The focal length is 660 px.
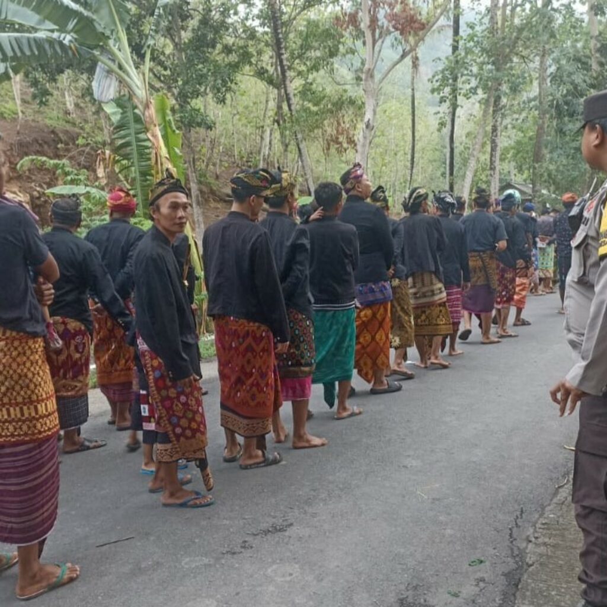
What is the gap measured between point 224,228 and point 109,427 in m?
2.50

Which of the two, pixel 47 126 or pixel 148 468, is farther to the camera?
pixel 47 126

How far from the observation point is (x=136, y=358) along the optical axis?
4.36 m

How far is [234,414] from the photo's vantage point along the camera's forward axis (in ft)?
15.0

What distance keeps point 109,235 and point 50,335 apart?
1902mm

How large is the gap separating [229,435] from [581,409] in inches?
115

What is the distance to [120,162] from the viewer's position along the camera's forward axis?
32.2ft

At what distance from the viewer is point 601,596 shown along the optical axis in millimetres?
2418

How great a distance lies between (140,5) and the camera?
44.6 feet

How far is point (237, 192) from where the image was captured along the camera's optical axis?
14.8 feet

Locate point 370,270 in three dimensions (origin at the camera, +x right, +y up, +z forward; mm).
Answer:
(646, 321, 6367)

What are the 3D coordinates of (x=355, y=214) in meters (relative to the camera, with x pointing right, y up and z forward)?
(0.49, 0.84, 6.29)

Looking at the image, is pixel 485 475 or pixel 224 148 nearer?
pixel 485 475

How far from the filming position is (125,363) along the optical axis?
5.71 metres

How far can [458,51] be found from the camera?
1805cm

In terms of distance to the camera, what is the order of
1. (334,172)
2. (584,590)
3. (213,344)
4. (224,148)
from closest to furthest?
(584,590)
(213,344)
(224,148)
(334,172)

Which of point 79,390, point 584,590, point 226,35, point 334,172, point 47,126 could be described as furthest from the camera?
point 334,172

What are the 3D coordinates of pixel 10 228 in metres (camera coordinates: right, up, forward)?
(-1.33, 0.34, 3.02)

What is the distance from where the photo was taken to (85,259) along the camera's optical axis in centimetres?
498

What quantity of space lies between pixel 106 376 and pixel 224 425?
5.16ft

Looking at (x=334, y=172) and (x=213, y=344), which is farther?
(x=334, y=172)

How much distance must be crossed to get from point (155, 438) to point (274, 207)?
204 cm

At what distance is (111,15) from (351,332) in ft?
19.0
